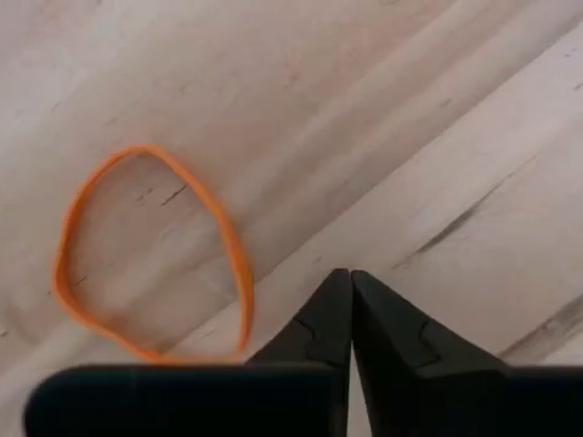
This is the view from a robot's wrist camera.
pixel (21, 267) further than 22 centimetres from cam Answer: Nope
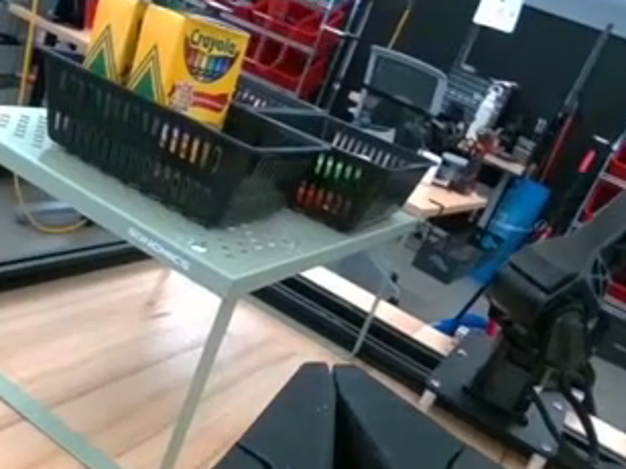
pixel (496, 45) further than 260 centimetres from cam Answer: Yep
